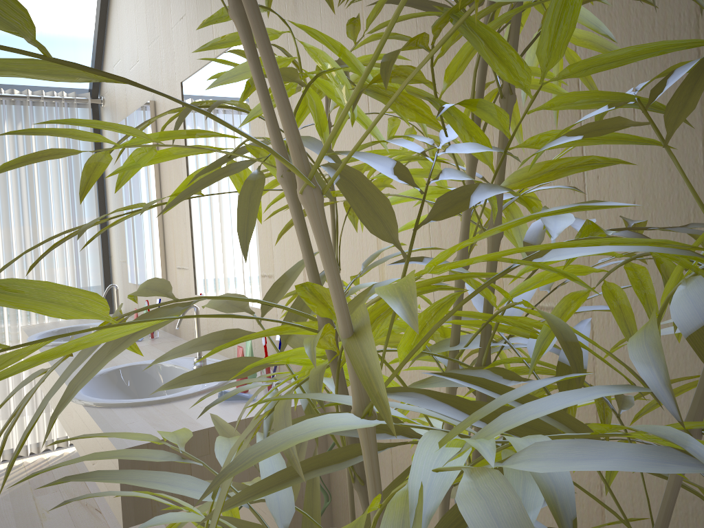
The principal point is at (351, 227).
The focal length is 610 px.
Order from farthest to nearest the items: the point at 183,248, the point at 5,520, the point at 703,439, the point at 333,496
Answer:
the point at 5,520 → the point at 183,248 → the point at 333,496 → the point at 703,439

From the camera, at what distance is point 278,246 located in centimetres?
181

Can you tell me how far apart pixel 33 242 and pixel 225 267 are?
1912mm

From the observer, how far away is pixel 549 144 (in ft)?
1.15

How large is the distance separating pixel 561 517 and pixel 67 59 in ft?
47.3

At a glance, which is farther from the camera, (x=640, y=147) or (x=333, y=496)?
(x=333, y=496)

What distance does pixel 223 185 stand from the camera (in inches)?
85.0

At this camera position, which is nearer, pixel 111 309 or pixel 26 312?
pixel 26 312

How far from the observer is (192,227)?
2462 mm

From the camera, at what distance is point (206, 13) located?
218 cm

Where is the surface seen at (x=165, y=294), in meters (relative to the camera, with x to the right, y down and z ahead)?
(-0.12, 0.04, 0.41)

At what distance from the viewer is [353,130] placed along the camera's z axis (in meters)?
1.44

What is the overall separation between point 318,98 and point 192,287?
216 centimetres

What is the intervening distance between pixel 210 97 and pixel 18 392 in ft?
7.55

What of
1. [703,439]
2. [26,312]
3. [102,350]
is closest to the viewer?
[102,350]

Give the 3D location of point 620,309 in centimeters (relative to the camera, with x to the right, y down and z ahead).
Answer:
(18, 5, 40)

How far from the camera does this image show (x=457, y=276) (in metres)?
0.31

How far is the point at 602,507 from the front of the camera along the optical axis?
0.93m

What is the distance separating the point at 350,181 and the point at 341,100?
147 millimetres

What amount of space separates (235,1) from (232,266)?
1.83 metres

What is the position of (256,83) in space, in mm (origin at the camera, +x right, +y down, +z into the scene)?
(-58, -88, 370)

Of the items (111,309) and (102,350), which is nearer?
(102,350)

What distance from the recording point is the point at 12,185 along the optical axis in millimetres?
3464
